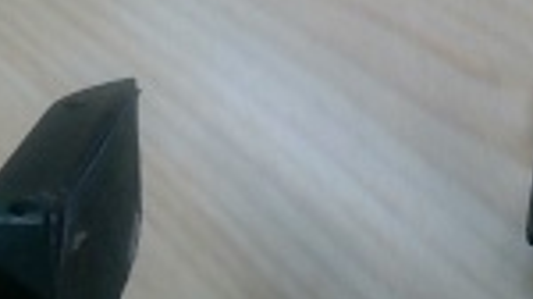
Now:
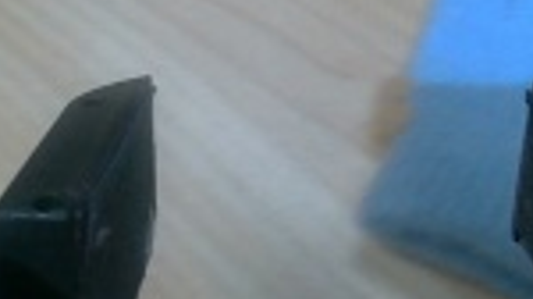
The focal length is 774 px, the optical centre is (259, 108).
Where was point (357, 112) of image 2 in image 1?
[513, 121]
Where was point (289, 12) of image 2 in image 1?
[424, 12]
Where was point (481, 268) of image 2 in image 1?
out of view
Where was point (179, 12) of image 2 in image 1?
[303, 16]
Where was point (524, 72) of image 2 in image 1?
out of view
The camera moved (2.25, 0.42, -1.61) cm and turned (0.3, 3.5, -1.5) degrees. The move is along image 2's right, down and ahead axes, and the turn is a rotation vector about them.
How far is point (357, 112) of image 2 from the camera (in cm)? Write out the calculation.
In image 1: (513, 121)
Lens distortion: small
With the camera's turn undone = (513, 121) rotated by (-0.3, -3.5, 1.5) degrees = (461, 131)
Disparity in x = 461 - 357 = 104 px
Pixels from centre = 461 - 259 = 202 px
Depth = (focal length * move right - pixels from centre * move ahead) / disparity = (774 * 2.25 - 202 * (-1.61)) / 104 = (1741.5 - (-325.22)) / 104 = 2066.72 / 104 = 19.9 cm
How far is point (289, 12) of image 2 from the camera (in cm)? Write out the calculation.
In image 1: (424, 12)
Lens distortion: small
With the camera's turn undone = (424, 12) rotated by (-0.3, -3.5, 1.5) degrees = (377, 21)
Disparity in x = 377 - 289 = 88 px
Pixels from centre = 377 - 259 = 118 px
Depth = (focal length * move right - pixels from centre * move ahead) / disparity = (774 * 2.25 - 118 * (-1.61)) / 88 = (1741.5 - (-189.98)) / 88 = 1931.48 / 88 = 21.9 cm
